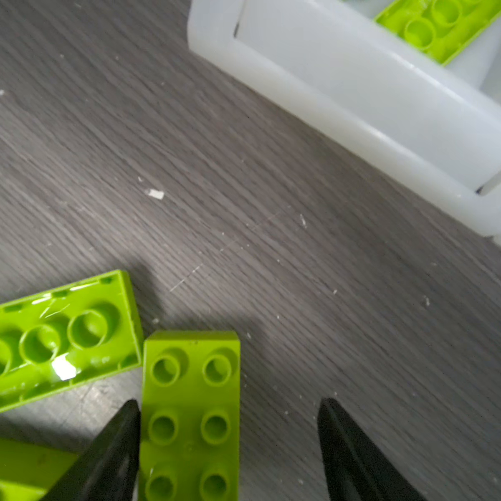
Tap the upturned brick located at (35, 347) on its right side, camera view. Does the upturned brick located at (35, 347) end up farther or closer, relative to the studs-up brick located at (192, 433)?
Answer:
farther
To start with the rightmost of the two items in the image, which should the arm pick up, the studs-up brick located at (192, 433) or the upturned brick located at (35, 347)?
Answer:
the studs-up brick
If you cropped rows off the top of the photo one at a time, which of the upturned brick located at (35, 347) or the studs-up brick located at (192, 433) would disappear first?
Answer:
the upturned brick
Reading the picture downward from its upper edge, which comes last, the studs-up brick located at (192, 433) or the upturned brick located at (35, 347)?
Answer:
the studs-up brick
